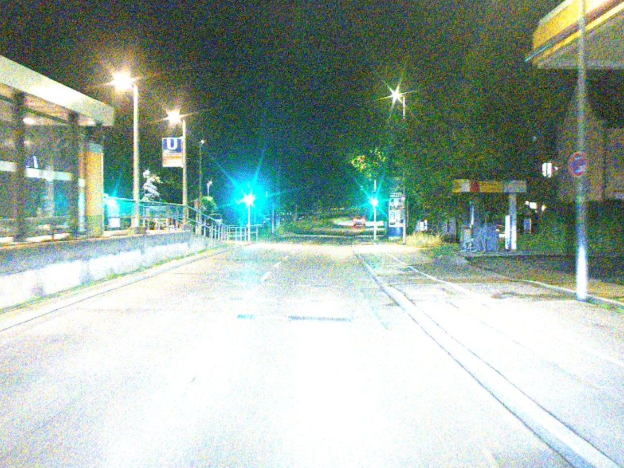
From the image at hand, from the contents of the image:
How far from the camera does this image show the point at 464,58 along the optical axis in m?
35.5

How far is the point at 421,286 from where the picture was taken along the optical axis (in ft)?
65.3

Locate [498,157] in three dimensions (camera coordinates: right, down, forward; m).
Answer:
(6.78, -2.66, 33.68)

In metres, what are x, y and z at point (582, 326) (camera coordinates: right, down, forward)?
(3.58, 1.17, 12.25)

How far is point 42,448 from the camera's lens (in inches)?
245

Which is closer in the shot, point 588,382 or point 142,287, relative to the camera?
point 588,382

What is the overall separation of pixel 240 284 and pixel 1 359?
11.8 m

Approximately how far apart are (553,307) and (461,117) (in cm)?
1977

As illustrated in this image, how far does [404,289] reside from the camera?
19423 millimetres

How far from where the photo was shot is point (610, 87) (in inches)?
2357

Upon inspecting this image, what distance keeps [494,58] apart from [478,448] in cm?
3091

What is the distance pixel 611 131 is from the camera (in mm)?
55789

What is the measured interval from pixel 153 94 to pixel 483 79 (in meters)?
40.4

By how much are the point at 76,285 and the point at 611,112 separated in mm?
46211

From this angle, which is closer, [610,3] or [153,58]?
[610,3]

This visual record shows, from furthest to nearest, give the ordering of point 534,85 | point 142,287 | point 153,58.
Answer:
point 153,58 > point 534,85 > point 142,287

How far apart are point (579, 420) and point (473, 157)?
2736 centimetres

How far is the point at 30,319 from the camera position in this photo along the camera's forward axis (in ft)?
44.1

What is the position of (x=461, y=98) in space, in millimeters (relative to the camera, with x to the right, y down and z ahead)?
(5506, -4757, 33993)

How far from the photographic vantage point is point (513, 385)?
8356 millimetres

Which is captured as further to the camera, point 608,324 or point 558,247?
point 558,247

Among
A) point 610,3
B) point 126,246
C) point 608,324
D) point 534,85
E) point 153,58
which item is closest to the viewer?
point 608,324

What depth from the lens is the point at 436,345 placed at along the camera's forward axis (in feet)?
38.9
